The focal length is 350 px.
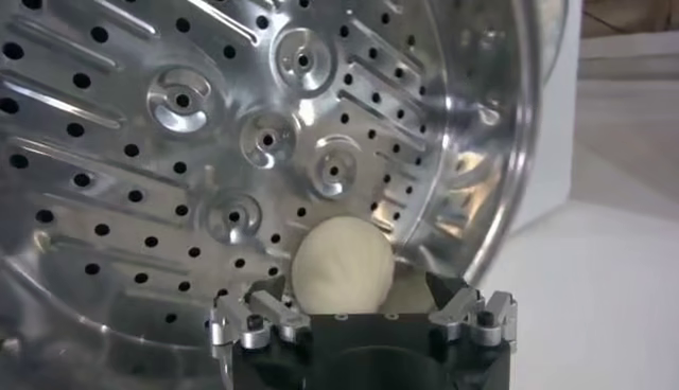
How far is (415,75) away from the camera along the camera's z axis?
0.819ft

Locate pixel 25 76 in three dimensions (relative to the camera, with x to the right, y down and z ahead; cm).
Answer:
(-14.0, -5.5, 15.3)

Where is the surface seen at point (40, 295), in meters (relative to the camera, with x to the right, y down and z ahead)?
(-0.156, 0.048, 0.179)

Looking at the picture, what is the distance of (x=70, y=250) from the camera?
0.181 m

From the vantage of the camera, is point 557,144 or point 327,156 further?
point 557,144

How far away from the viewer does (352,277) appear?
0.246 m

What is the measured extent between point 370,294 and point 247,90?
0.155 m

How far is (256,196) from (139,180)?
6.5cm

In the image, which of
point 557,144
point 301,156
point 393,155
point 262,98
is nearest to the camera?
point 262,98

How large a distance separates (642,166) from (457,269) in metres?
0.751

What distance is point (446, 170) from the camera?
271 mm

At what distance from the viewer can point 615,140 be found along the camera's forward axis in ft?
2.827

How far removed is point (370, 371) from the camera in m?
0.128

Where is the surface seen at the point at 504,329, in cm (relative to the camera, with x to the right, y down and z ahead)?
(7.3, 5.7, 15.6)

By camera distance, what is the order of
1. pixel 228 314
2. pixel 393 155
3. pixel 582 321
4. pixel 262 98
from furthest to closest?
1. pixel 582 321
2. pixel 393 155
3. pixel 262 98
4. pixel 228 314

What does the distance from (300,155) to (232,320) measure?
0.110 m

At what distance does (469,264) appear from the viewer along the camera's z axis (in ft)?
0.773

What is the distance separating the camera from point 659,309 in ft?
1.442

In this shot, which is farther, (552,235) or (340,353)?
(552,235)

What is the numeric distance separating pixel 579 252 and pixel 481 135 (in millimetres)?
431

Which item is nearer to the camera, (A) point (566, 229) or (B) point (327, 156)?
(B) point (327, 156)

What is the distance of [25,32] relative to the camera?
14.9 centimetres

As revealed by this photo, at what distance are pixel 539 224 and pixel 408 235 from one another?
0.455 metres
